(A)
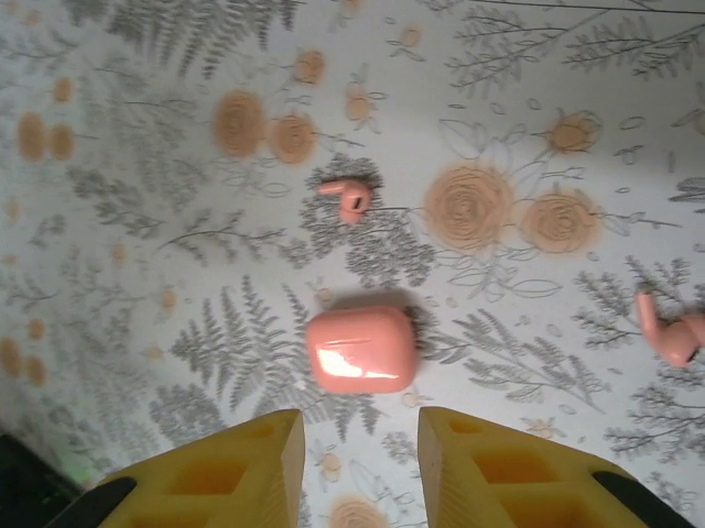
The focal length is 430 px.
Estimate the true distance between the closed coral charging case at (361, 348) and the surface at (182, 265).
0.147 metres
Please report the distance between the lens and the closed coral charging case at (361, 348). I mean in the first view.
0.215 metres
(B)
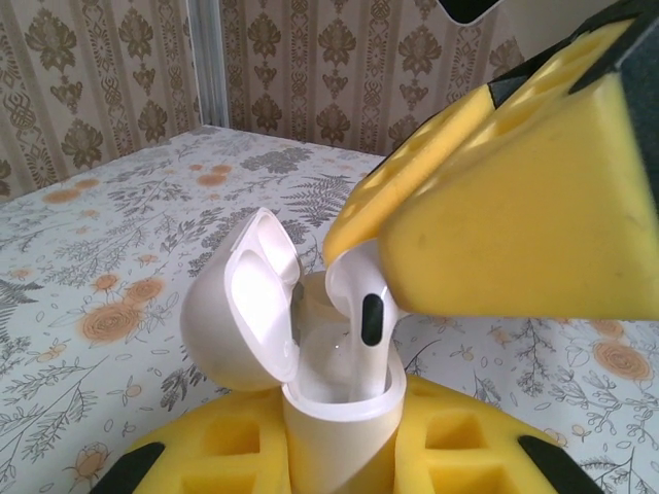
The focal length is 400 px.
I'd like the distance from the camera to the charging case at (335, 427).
0.060 metres
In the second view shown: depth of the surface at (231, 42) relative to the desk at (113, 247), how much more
0.343 metres
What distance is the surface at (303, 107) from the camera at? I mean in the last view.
0.753 metres
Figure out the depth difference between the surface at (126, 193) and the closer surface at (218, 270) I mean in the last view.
0.443 metres
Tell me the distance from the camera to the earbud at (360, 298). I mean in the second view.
0.065 metres
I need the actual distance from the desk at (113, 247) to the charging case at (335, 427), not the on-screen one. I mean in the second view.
0.412 metres
